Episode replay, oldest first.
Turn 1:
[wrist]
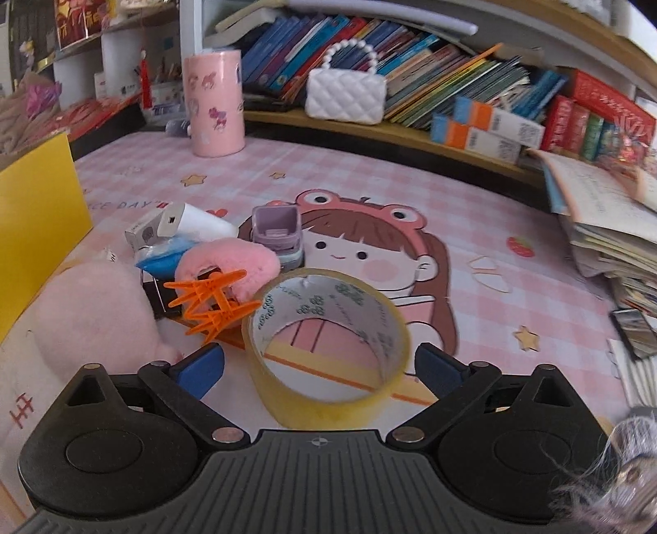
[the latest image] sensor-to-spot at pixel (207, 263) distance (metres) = 0.160
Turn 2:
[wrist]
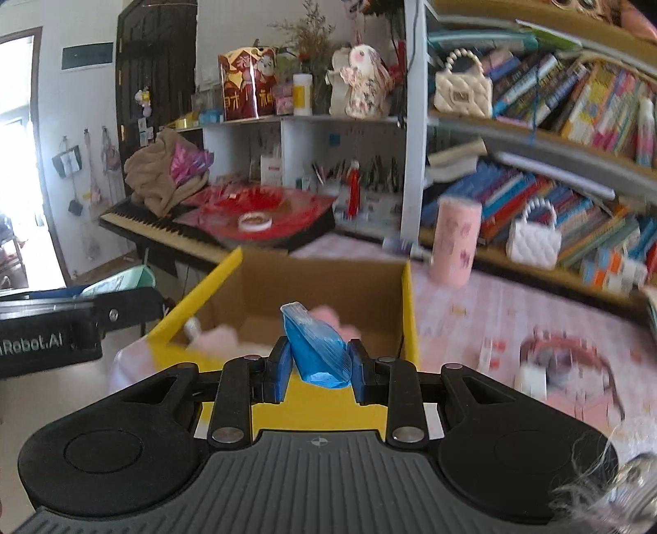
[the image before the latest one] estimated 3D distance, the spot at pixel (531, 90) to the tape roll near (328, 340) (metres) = 0.501
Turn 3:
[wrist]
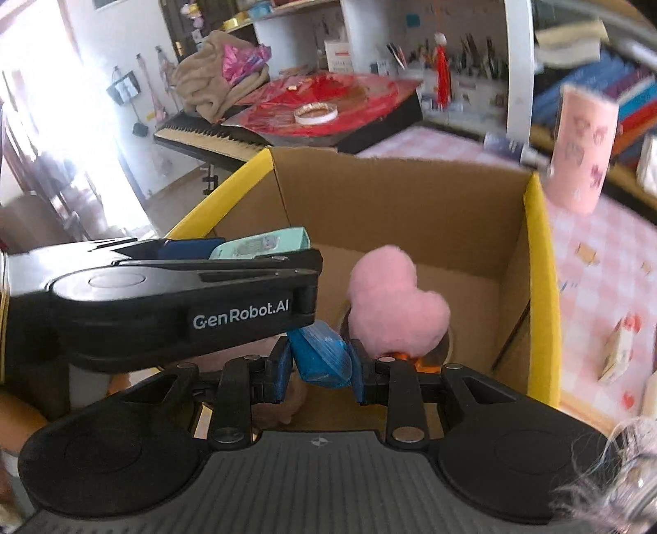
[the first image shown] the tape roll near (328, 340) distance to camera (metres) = 0.194
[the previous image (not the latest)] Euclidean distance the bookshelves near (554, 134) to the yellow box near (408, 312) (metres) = 0.506
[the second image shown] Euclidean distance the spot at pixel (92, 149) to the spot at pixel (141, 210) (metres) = 1.550
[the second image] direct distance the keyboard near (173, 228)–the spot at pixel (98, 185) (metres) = 1.804
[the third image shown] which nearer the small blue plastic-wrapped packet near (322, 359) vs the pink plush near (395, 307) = small blue plastic-wrapped packet
